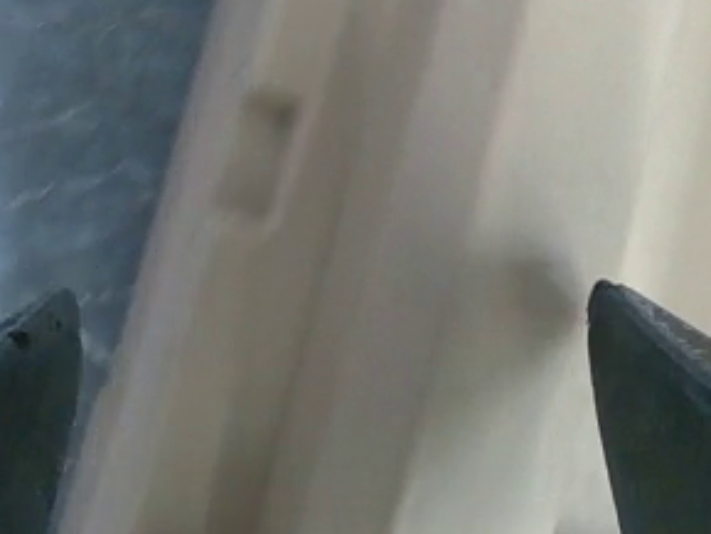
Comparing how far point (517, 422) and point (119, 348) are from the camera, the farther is point (119, 348).
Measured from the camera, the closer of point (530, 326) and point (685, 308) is point (530, 326).
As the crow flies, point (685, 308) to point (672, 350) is 78 millimeters.
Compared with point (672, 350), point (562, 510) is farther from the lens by 46 millimeters.
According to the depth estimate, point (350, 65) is 161 millimeters from the camera.
